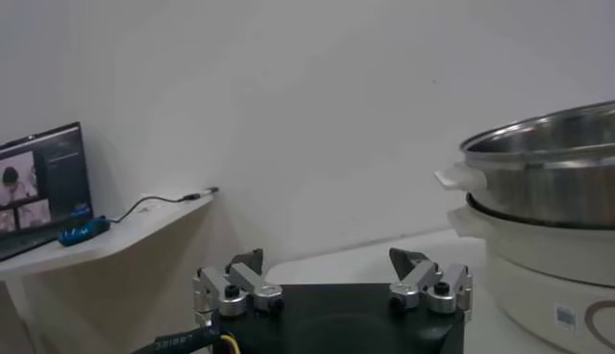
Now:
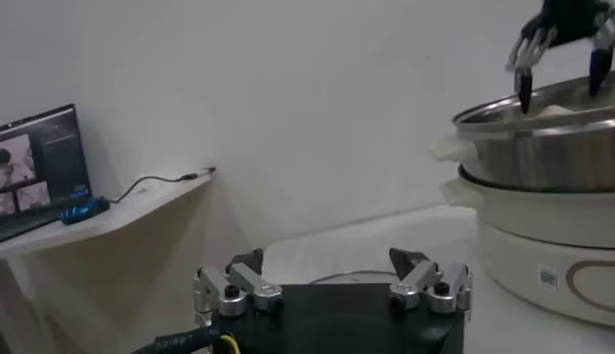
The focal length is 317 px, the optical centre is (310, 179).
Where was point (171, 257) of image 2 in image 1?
[171, 278]
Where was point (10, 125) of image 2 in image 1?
[15, 142]
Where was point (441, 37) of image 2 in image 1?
[446, 62]
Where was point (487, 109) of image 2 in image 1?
[495, 134]
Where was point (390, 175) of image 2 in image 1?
[395, 198]
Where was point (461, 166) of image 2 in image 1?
[470, 195]
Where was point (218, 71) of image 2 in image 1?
[223, 92]
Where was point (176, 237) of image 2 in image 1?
[176, 257]
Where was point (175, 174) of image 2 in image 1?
[177, 194]
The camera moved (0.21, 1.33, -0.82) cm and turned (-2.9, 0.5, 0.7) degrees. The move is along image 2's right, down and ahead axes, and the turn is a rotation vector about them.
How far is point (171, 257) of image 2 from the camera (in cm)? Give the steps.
Match in image 1: (171, 278)
Lens distortion: small
Without the rotation = (171, 278) rotated by (2.9, -0.5, -0.7) degrees = (171, 263)
Parallax in y = 263 − 257 = 6 px, too small to triangulate
Depth by eye ≈ 86.3 cm
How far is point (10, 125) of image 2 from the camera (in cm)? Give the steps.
Match in image 1: (15, 142)
Lens distortion: small
Without the rotation = (15, 142) rotated by (2.9, -0.5, -0.7) degrees = (7, 129)
Parallax in y = 129 − 125 = 4 px, too small to triangulate
Depth by eye ≈ 82.0 cm
